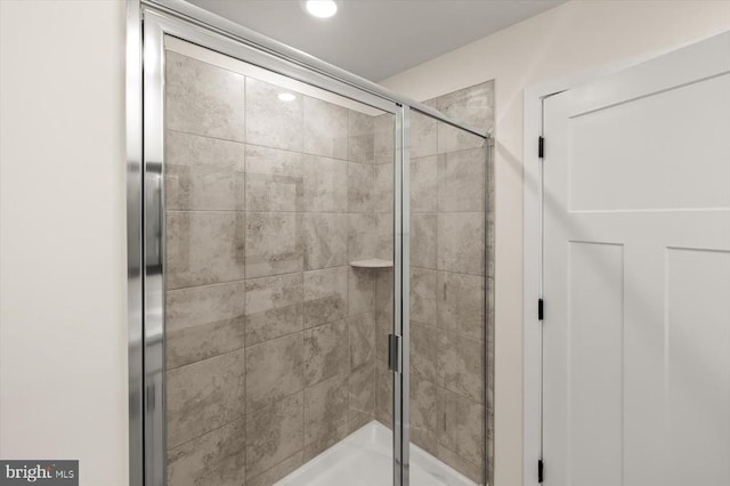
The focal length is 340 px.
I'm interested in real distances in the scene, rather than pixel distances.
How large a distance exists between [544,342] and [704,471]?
1.88ft

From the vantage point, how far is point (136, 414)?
0.65m

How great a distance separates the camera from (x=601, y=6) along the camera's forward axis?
50.9 inches

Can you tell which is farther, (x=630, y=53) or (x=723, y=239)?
(x=630, y=53)

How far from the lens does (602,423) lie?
1305mm

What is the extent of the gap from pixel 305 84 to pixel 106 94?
18.6 inches

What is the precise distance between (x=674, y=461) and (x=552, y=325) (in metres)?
0.54

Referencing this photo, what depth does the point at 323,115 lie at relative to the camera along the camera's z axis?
992 mm

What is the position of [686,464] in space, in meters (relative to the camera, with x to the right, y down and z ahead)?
(1.05, 0.72, 1.11)

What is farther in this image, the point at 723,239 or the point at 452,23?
the point at 452,23

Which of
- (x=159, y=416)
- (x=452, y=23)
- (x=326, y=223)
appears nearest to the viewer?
(x=159, y=416)

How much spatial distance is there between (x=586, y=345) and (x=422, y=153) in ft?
3.28

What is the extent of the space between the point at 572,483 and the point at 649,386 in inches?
21.5

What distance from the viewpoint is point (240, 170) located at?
2.63ft

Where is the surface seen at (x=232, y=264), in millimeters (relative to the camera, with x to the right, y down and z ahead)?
(-312, 50, 798)

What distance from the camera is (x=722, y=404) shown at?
1039mm

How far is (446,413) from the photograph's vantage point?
1.45 m

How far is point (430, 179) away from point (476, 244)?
1.46 ft

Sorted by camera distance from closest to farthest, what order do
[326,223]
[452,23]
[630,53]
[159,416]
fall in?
1. [159,416]
2. [326,223]
3. [630,53]
4. [452,23]

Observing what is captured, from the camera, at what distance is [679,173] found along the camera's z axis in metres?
1.11

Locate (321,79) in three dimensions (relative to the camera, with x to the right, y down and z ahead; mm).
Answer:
(-127, -474, 983)

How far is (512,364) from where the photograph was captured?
5.16 ft

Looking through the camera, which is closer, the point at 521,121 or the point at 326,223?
the point at 326,223
